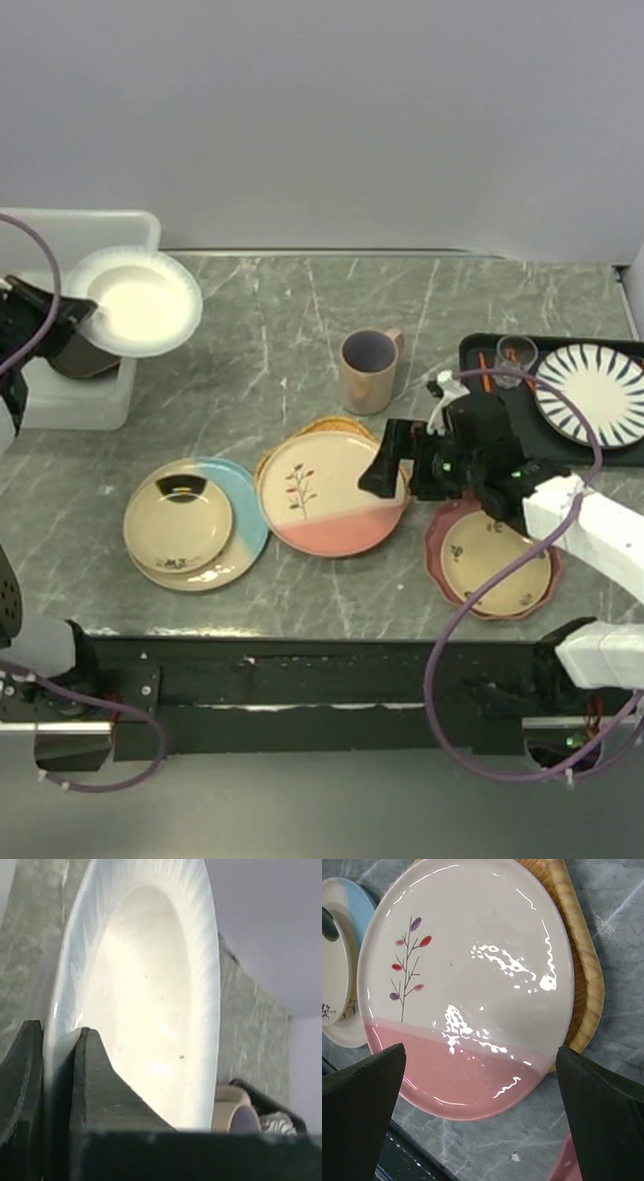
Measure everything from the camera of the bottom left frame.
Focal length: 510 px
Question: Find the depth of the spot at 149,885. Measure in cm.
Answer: 18 centimeters.

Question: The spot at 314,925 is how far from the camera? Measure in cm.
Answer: 74 centimeters.

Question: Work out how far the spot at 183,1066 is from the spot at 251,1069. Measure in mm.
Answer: 626 millimeters.

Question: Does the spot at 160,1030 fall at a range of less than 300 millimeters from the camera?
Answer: Yes.

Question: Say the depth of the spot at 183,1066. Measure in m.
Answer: 0.24 meters.

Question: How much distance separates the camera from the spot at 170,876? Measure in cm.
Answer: 20 centimeters.

